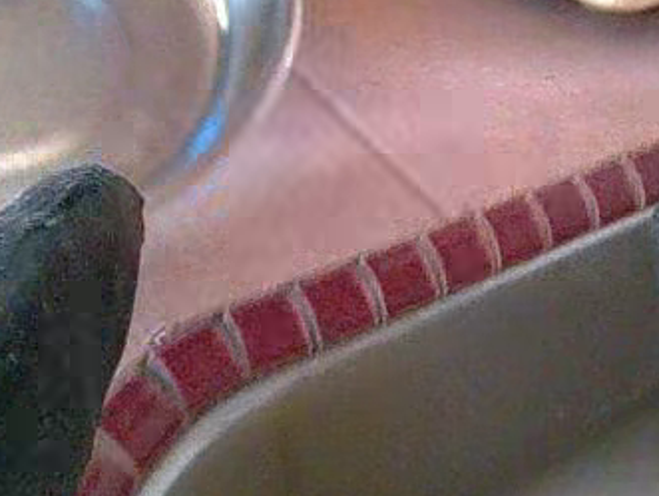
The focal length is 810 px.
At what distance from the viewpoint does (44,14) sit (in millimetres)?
225

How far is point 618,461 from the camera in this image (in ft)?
1.09

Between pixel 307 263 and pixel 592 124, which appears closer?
pixel 307 263

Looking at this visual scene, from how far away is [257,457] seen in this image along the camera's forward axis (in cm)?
21.3

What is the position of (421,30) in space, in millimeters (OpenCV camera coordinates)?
(38, -91, 326)

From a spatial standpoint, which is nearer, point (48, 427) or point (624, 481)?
point (48, 427)

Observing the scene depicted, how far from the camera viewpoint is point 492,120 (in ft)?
0.90

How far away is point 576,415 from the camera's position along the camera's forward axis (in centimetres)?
30.4

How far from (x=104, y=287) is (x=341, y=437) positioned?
0.16m

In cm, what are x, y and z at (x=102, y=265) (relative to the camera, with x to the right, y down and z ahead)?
(-2.4, 0.2, 8.6)

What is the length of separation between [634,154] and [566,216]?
0.04 meters

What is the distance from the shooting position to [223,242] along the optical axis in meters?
0.23

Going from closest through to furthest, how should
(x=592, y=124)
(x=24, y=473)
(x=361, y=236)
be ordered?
1. (x=24, y=473)
2. (x=361, y=236)
3. (x=592, y=124)

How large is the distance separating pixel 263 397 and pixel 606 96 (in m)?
0.17

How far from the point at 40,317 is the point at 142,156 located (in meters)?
0.17

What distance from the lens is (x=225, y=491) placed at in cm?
20.6

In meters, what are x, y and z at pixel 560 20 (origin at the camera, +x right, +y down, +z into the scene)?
(0.098, -0.097, 0.329)

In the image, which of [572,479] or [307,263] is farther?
[572,479]

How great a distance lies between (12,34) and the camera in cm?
22.1

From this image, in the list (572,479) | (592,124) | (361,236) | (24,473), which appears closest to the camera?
(24,473)

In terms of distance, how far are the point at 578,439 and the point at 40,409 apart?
282 mm

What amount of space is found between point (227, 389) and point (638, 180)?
0.480 feet

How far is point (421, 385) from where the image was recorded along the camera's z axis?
240mm
